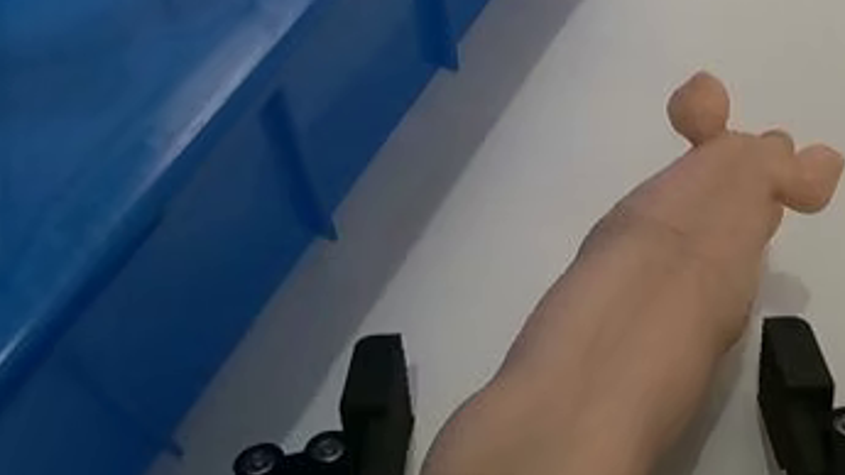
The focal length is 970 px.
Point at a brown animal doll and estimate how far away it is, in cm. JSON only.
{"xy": [540, 466], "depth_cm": 12.2}
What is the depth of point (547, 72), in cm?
20.9
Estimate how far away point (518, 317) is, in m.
0.179
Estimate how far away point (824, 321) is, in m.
0.182
